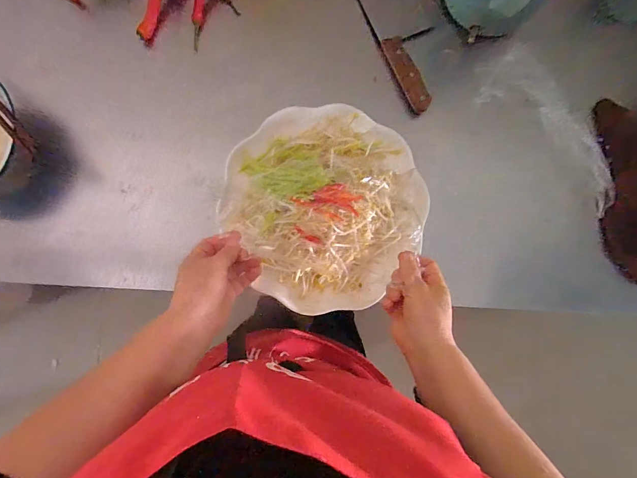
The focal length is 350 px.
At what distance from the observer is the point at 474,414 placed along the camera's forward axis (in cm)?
32.4

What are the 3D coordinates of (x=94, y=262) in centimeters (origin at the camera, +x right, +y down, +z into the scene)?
(-31.5, 3.3, 47.3)

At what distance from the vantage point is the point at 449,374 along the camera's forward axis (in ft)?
1.13

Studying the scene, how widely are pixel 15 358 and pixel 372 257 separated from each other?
1238 mm

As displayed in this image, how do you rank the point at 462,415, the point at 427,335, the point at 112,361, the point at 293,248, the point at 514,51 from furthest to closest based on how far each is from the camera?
the point at 514,51
the point at 293,248
the point at 427,335
the point at 462,415
the point at 112,361

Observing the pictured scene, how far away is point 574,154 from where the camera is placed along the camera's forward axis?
0.55 meters

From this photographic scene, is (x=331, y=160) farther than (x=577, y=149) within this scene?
No

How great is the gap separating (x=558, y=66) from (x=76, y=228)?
72.7cm

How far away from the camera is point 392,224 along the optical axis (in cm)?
49.8

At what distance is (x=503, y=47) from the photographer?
0.53m

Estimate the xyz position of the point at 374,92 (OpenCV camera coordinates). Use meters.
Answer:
(0.084, -0.221, 0.543)

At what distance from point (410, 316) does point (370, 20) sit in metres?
0.45

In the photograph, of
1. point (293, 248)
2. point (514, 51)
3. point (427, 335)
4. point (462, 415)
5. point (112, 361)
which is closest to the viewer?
point (112, 361)

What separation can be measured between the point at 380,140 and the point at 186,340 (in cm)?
36.7

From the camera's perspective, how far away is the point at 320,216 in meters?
0.44

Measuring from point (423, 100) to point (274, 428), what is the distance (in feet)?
1.64

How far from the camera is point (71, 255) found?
18.40 inches

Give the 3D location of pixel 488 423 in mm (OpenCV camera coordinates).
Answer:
(155, 169, 317)

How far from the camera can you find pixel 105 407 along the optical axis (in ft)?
0.86

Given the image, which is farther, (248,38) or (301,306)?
(248,38)

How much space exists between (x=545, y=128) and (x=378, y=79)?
0.27m

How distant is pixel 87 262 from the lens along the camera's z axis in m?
0.47

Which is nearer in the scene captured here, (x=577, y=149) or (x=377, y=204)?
(x=377, y=204)
